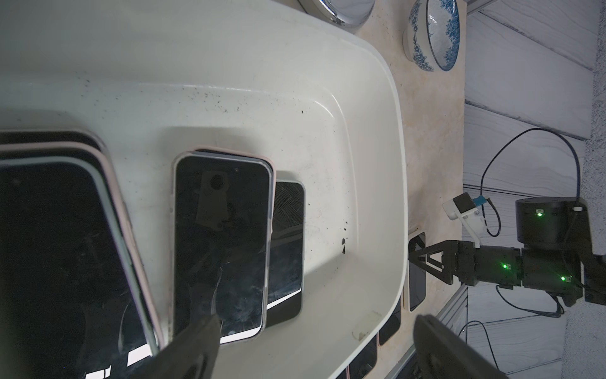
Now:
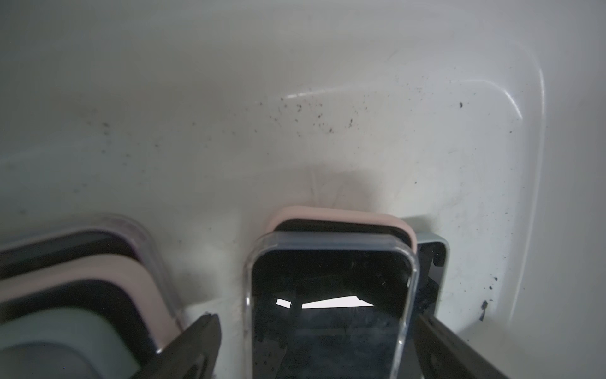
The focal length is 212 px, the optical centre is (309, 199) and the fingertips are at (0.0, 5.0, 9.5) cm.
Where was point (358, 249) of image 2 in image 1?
[238, 160]
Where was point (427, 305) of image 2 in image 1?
[296, 224]
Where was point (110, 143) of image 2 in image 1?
[87, 91]
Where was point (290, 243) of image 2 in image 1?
[199, 154]
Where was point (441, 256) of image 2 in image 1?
[301, 193]
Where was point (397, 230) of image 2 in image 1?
[264, 162]
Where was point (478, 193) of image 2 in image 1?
[322, 163]
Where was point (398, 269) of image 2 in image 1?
[262, 174]
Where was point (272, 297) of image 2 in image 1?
[189, 185]
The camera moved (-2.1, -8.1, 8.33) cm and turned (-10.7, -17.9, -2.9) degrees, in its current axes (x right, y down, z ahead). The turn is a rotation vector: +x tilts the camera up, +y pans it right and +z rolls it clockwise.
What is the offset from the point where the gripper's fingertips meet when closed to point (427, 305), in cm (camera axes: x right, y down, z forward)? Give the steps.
Same point in image 1: (296, 224)
Lens distortion: small
Without the rotation = (296, 224) rotated by (10.7, 17.9, 2.9) degrees = (363, 185)
Parallax in y = 185 - 305 = -120 px
Pixels from centre = 185 - 199 = -14 px
Depth = (focal length * move down - pixels from centre * move ahead) / parallax = (212 * (-8.1) - (-14) * 8.33) / (-120) = (-1717.2 - (-116.62)) / (-120) = -1600.58 / (-120) = 13.3 cm
Right of the camera ≈ 7.3 cm
Down from the camera ≈ 6.2 cm
Offset = (right, down, depth) - fingertips = (7.3, 6.2, 13.3) - (0.0, 5.0, 9.5) = (7.3, 1.2, 3.8) cm
Between the fingers? no
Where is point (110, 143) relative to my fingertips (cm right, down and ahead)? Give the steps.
Same point in image 1: (87, 91)
Lens distortion: small, but non-square pixels can throw off triangulation
Estimated depth ≈ 7.6 cm
Right of the camera = (x - centre x) * depth / focal length = (110 - 309) * 7.6 / 212 = -7.1 cm
Down from the camera = (y - centre y) * depth / focal length = (143 - 199) * 7.6 / 212 = -2.0 cm
Offset = (right, down, depth) - fingertips = (-7.1, -2.0, 7.6) - (0.0, 5.0, 9.5) = (-7.1, -7.0, -1.9) cm
Between the fingers? no
